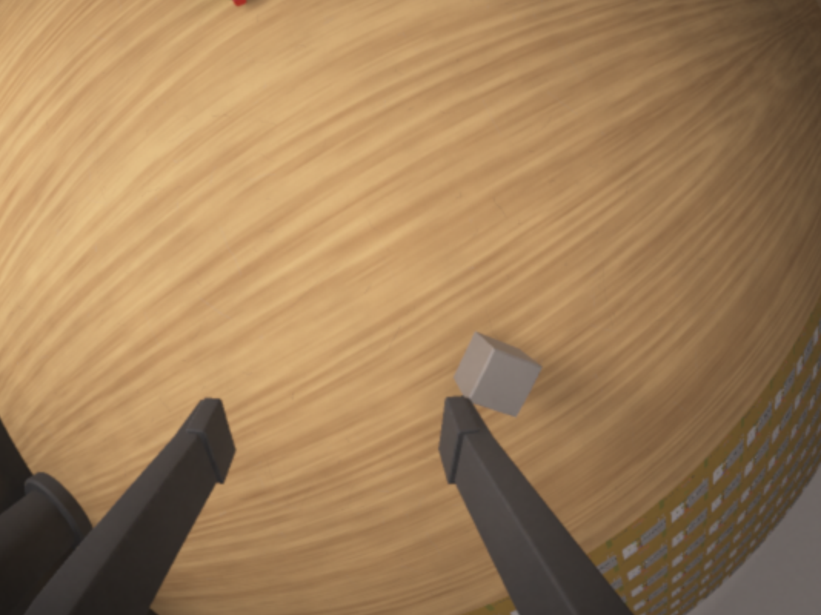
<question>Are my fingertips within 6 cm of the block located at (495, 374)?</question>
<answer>No</answer>
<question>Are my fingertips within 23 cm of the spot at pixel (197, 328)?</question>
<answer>Yes</answer>
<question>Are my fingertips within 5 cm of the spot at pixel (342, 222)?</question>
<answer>No</answer>
